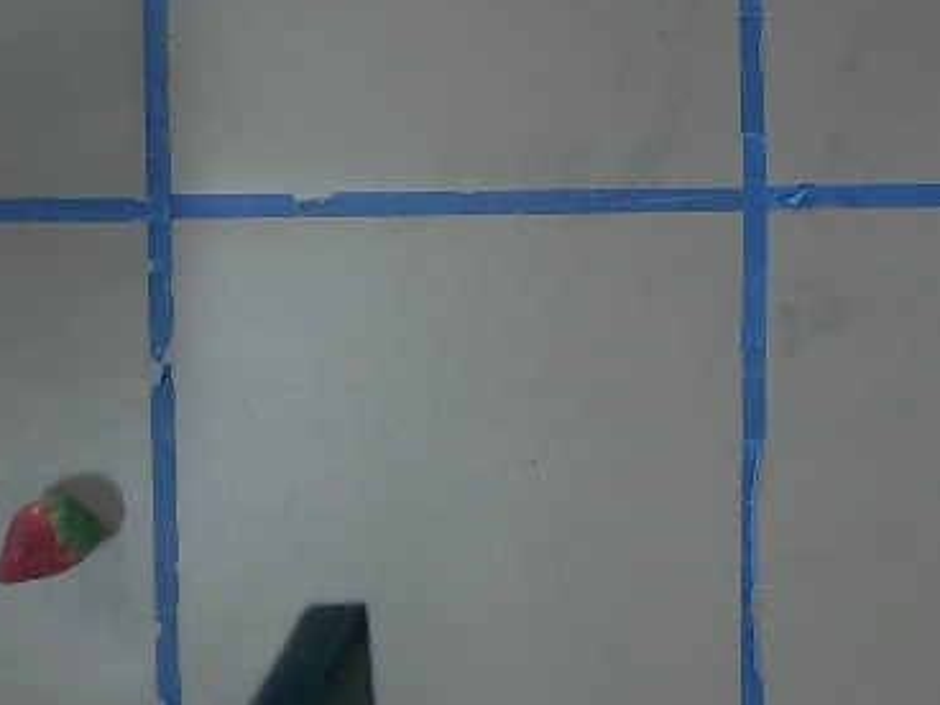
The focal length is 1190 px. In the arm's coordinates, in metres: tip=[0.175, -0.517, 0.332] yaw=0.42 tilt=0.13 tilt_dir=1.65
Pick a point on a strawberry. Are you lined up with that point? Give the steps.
Strawberry: pixel (54, 527)
Where the gripper would land: (638, 356)
Gap right in the picture ≈ -0.233 m
Gap up in the picture ≈ -0.061 m
Picture right, in the arm's axes = (cos(yaw), sin(yaw)) = (cos(0.42), sin(0.42)) = (0.913, 0.408)
Picture up, in the arm's axes = (-sin(yaw), cos(yaw)) = (-0.408, 0.913)
Move = gap right × picture right + gap up × picture up = -0.233 × (0.913, 0.408) + (-0.061) × (-0.408, 0.913) = (-0.188, -0.151) m
New position = tip + move = (0.175, -0.517) + (-0.188, -0.151) = (-0.013, -0.668) m
Length of the move = √((-0.188)² + (-0.151)²) = 0.241 m
Lined up (within 0.02 m)? 0.241 ≥ 0.02, so no
